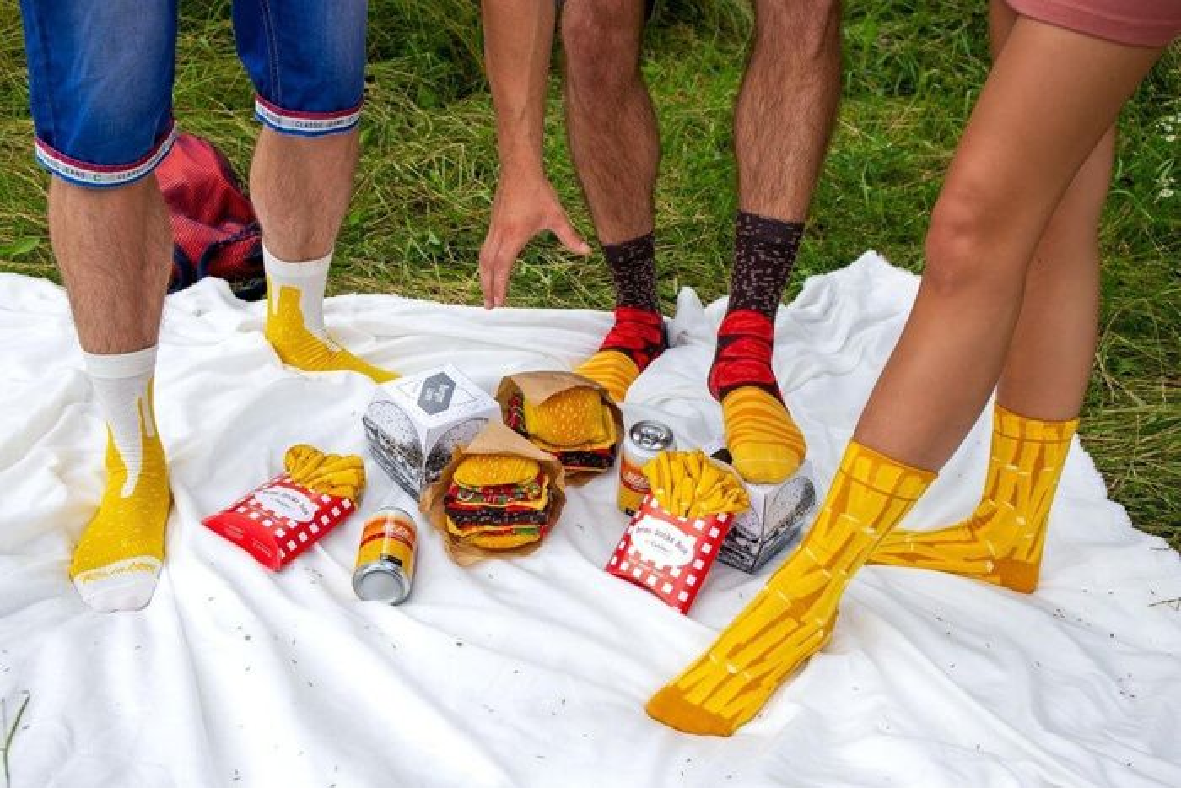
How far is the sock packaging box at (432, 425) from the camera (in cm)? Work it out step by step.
Endpoints: (466, 375), (377, 464)
Actual size ≈ 18.6 cm
Size in the image = √((466 - 377)² + (464 - 375)²) = 126 px
Focal length ≈ 1160 px
Depth = focal length × actual size / size in the image = 1160 × 18.6 / 126 = 171.2 cm
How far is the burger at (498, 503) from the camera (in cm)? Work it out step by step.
Endpoints: (442, 503), (552, 503)
Actual size ≈ 15.2 cm
Size in the image = 552 - 442 = 110 px
Depth = focal length × actual size / size in the image = 1160 × 15.2 / 110 = 160.3 cm
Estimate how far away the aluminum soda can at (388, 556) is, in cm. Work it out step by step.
Endpoints: (394, 507), (379, 602)
Actual size ≈ 12.9 cm
Size in the image = √((394 - 379)² + (602 - 507)²) = 96 px
Depth = focal length × actual size / size in the image = 1160 × 12.9 / 96 = 155.9 cm
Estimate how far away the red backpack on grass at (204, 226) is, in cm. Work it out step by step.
Endpoints: (182, 132), (199, 281)
Actual size ≈ 32.6 cm
Size in the image = √((199 - 182)² + (281 - 132)²) = 150 px
Depth = focal length × actual size / size in the image = 1160 × 32.6 / 150 = 252.1 cm
